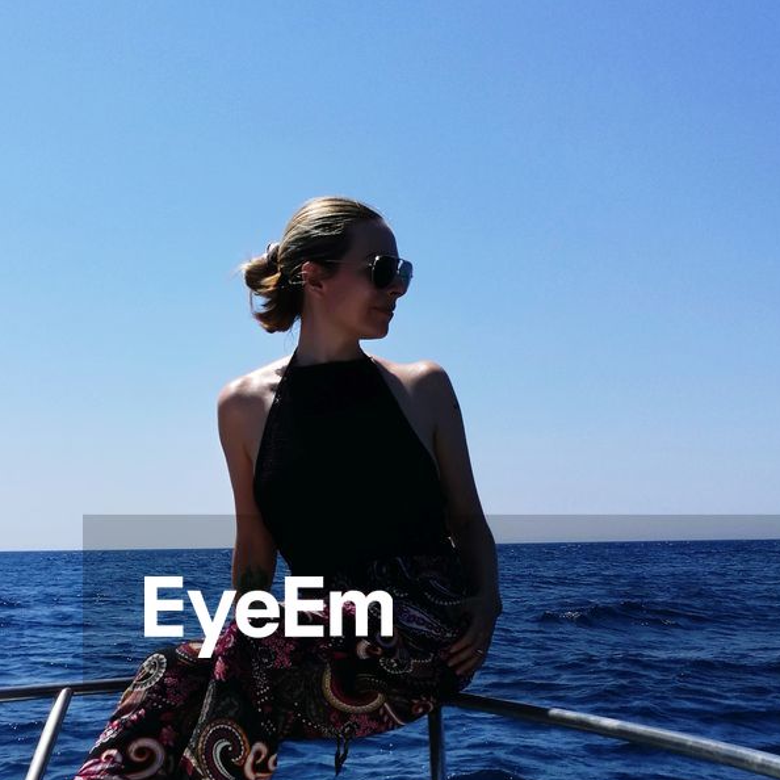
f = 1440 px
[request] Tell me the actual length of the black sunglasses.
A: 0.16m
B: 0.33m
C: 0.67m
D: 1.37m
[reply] A
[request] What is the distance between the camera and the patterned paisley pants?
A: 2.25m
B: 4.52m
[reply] A
